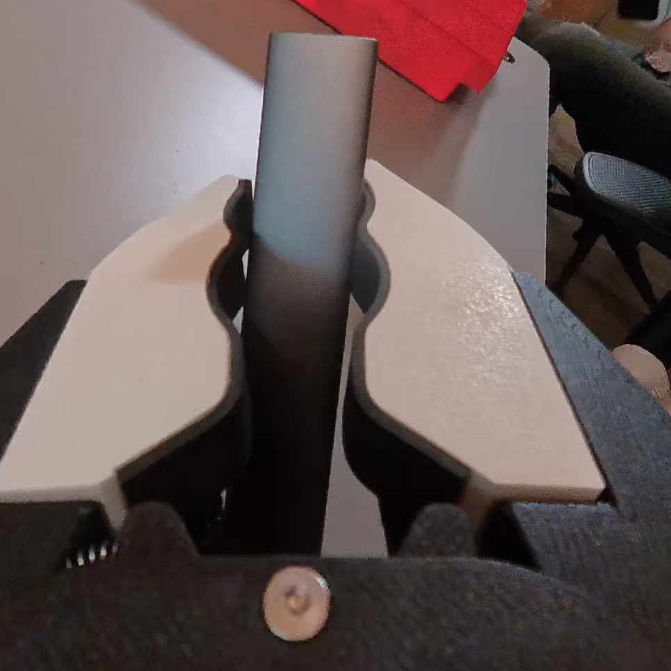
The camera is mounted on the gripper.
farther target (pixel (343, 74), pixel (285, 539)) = Pixel (285, 539).
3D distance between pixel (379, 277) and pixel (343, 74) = 1.5 inches.
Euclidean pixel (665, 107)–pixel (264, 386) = 50.3 inches.
